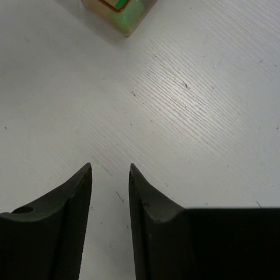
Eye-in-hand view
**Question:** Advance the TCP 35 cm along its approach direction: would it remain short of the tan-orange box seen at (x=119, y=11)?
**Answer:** no

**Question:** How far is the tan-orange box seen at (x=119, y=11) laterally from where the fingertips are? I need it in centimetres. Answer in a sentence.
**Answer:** The lateral shift required before the jaws line up with the tan-orange box seen at (x=119, y=11) is 0.5 cm to the right.

